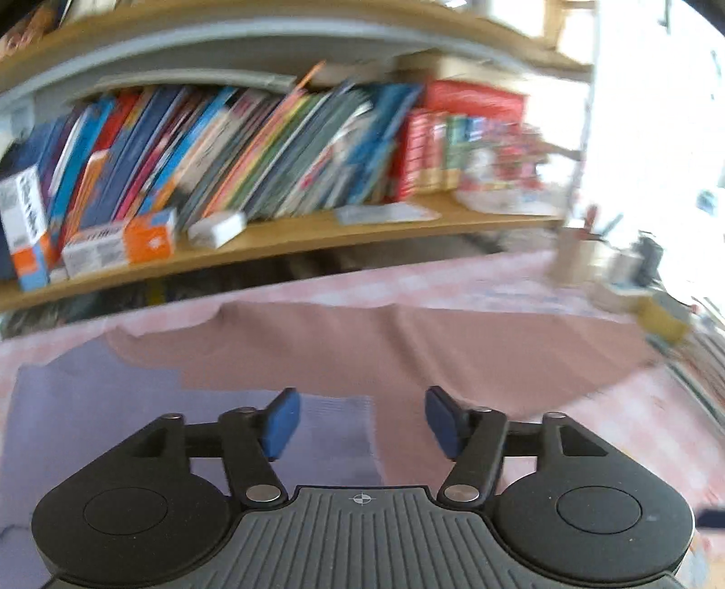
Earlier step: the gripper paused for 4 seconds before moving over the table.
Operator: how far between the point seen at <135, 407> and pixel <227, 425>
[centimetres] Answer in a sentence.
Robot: The point seen at <135, 407> and pixel <227, 425> are 19.1 cm apart.
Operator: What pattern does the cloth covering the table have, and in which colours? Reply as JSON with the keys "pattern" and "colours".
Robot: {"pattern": "checked", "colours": ["pink", "white"]}
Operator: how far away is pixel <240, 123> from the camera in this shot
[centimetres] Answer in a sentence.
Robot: Pixel <240, 123> sits 34.7 cm from the camera.
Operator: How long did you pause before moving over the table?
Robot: 4 seconds
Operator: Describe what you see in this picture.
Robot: A black two-fingered gripper with blue-grey tips is over a table where purple and brown fabric lies on a checked cloth, with a wooden shelf of books behind it.
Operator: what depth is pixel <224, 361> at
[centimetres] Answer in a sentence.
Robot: The photo places pixel <224, 361> at a depth of 26.1 cm.
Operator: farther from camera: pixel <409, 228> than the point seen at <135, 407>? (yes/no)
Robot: yes
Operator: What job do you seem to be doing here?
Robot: Handling or folding cloth
